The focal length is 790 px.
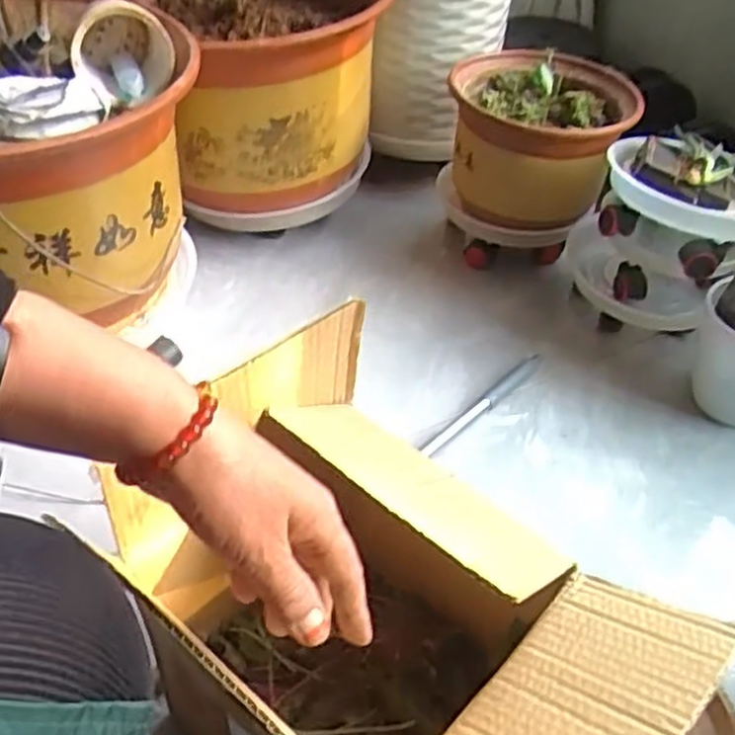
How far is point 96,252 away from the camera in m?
0.822

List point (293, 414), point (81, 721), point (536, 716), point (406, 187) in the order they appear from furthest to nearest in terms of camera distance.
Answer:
point (406, 187), point (293, 414), point (536, 716), point (81, 721)

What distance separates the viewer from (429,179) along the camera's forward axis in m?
1.429

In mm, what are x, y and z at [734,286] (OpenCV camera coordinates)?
(442, -97, 948)

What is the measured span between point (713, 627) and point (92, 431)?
392mm

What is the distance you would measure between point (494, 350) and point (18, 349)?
2.847 feet

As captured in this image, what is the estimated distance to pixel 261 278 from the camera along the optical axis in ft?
3.887

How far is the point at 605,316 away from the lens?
1137 millimetres

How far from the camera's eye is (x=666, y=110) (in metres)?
1.424

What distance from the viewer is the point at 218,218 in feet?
3.965

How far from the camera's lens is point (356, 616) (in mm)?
417

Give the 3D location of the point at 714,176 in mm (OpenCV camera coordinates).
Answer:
(452, -249, 1026)

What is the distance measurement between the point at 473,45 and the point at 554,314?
0.471 metres

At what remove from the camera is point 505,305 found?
1.220m

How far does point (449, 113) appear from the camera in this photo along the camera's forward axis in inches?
52.67

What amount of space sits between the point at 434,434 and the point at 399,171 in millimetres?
649

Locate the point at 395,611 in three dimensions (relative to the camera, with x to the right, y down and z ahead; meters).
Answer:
(0.027, 0.230, 0.745)

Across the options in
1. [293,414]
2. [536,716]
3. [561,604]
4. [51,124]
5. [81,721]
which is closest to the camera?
[81,721]

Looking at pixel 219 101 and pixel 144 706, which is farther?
pixel 219 101

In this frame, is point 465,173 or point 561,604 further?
point 465,173

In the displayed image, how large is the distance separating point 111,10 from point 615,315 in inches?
29.13

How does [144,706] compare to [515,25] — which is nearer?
[144,706]

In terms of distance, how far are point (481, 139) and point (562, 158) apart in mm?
117
